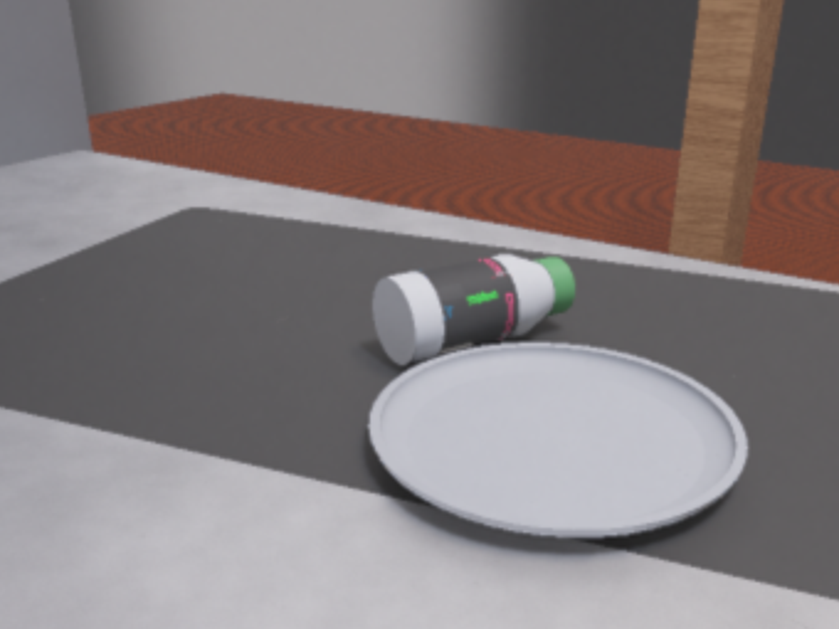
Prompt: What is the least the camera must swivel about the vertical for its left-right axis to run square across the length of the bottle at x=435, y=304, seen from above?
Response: 60°

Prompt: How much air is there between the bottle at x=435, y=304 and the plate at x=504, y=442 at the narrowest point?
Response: 0.7 cm

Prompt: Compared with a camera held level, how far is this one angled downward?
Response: 22°

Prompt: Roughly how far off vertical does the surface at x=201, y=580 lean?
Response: 90°

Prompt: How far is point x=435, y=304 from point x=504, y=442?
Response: 8.4 cm

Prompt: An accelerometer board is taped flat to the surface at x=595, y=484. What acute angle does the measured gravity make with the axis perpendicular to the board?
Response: 0°

